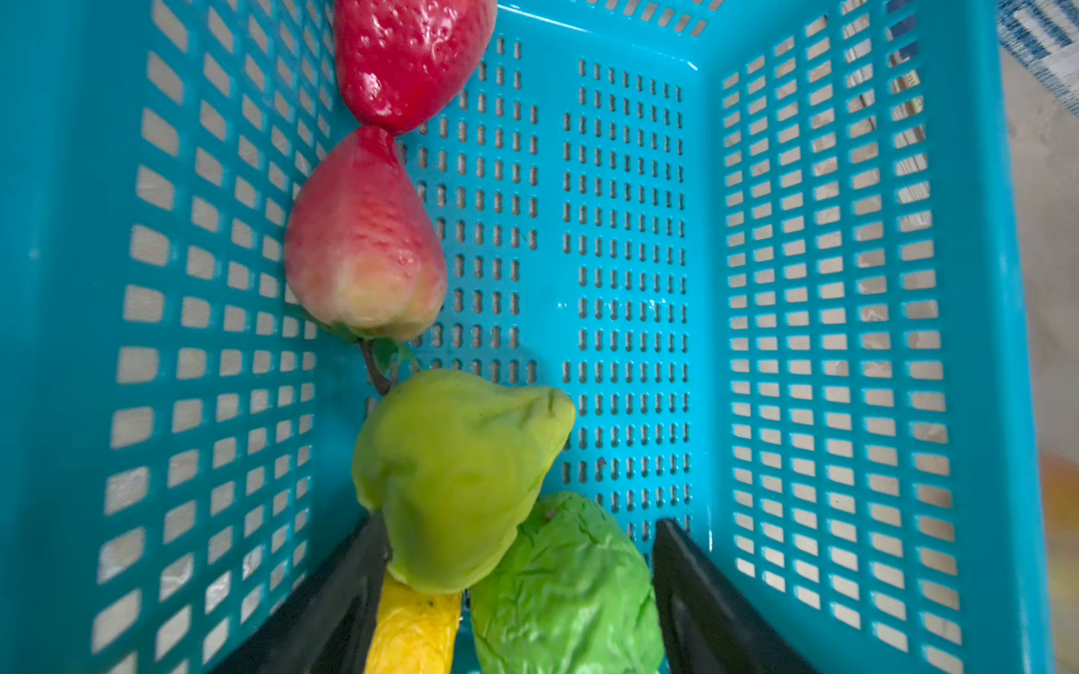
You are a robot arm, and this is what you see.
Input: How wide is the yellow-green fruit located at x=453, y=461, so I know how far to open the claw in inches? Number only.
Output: 2.3
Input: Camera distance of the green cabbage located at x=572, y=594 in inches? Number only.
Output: 4.6
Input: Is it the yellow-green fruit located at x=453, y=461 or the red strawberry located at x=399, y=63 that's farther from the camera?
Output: red strawberry
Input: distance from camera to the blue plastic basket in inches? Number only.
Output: 7.7
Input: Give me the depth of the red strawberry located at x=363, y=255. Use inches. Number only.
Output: 4.4
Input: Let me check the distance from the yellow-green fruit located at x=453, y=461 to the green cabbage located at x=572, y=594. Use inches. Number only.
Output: 2.2
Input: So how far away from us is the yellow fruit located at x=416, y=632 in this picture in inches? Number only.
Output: 4.6
